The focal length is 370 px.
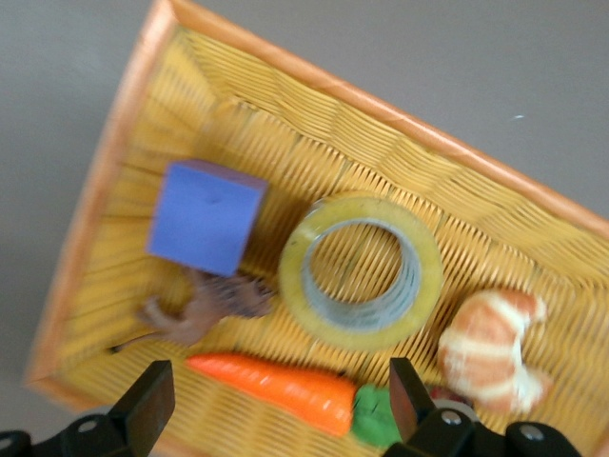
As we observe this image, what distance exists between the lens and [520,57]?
0.268 metres

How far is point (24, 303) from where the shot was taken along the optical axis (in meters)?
0.312

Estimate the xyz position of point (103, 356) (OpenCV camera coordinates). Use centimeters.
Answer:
(-16.0, 9.9, 28.7)

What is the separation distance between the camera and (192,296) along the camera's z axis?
28.6 cm

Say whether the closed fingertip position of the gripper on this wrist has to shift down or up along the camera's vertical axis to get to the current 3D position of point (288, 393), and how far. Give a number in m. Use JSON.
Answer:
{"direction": "down", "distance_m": 0.069}

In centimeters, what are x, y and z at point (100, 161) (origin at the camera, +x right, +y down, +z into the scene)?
(-12.9, -4.3, 22.9)

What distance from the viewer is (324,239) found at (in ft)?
0.969

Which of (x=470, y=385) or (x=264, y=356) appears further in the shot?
(x=264, y=356)

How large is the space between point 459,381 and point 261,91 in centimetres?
25.0

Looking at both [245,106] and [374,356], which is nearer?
[245,106]

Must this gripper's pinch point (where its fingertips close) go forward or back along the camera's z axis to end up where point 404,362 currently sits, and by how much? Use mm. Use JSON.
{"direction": "back", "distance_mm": 22}

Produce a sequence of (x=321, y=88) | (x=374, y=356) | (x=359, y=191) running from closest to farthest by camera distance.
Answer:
(x=321, y=88)
(x=359, y=191)
(x=374, y=356)

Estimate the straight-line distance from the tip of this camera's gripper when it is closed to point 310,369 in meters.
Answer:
0.151

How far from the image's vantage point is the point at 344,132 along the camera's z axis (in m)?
0.248

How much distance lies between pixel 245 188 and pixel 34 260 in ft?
0.688

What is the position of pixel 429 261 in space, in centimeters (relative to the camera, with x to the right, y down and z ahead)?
(8.2, 2.1, 24.6)

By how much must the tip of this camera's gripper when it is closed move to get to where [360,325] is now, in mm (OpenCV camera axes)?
(49, 8, 100)

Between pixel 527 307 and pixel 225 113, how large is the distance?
26.3 cm

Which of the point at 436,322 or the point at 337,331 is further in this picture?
the point at 436,322

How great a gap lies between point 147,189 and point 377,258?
0.600 ft

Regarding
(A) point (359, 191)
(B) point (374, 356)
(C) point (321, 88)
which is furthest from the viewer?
(B) point (374, 356)

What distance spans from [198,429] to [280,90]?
0.252 meters

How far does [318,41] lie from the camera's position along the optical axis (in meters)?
0.272

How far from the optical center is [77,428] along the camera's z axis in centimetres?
10.1

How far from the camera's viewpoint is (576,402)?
27.0cm

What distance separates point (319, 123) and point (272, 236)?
96 millimetres

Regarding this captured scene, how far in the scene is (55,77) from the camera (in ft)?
0.930
